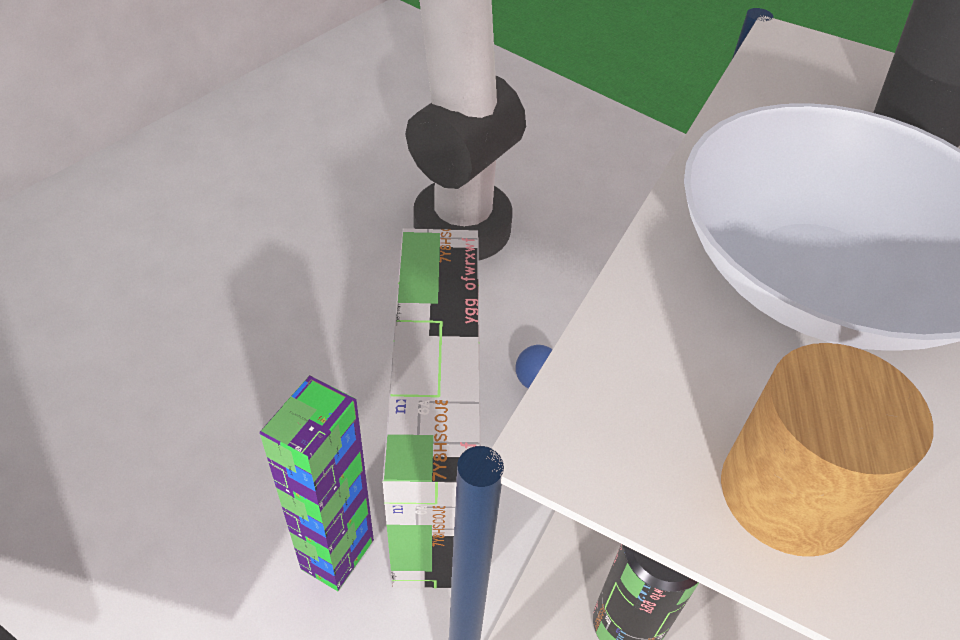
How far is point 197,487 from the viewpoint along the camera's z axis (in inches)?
25.95

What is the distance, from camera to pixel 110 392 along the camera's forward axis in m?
0.716

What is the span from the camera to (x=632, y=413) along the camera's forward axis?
0.340 meters

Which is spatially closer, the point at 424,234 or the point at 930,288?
the point at 930,288

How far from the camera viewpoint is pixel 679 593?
48.4 centimetres

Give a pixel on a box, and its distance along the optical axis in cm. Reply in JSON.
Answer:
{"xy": [431, 401], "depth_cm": 52.4}

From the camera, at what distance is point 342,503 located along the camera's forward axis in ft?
1.765

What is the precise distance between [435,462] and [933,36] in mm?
370

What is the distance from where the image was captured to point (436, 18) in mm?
670

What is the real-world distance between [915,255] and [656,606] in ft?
0.849

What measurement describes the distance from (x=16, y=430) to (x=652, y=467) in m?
0.595

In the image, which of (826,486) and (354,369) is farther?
(354,369)

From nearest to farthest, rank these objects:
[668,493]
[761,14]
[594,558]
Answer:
1. [668,493]
2. [761,14]
3. [594,558]

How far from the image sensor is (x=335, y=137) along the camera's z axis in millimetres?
974

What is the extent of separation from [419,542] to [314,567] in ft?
0.323

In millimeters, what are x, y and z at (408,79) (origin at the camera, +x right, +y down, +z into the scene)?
(-96, -322, 1063)

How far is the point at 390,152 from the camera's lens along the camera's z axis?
96.0cm

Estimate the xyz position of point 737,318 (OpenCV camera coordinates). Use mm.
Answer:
(123, -1, 379)
